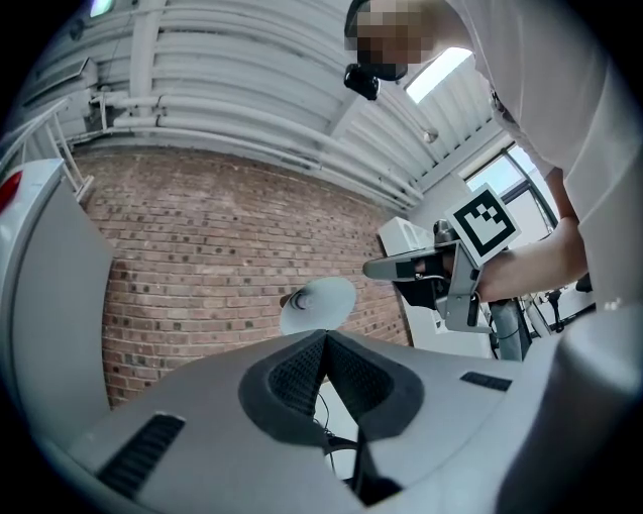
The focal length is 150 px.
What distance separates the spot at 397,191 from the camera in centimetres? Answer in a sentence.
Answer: Measured from the camera, the spot at 397,191 is 199 centimetres away.
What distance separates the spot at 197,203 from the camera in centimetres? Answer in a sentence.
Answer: Measured from the camera, the spot at 197,203 is 84 centimetres away.
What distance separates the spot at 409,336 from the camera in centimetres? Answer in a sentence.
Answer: Measured from the camera, the spot at 409,336 is 129 centimetres away.
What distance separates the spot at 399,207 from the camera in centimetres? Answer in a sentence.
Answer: Measured from the camera, the spot at 399,207 is 246 centimetres away.
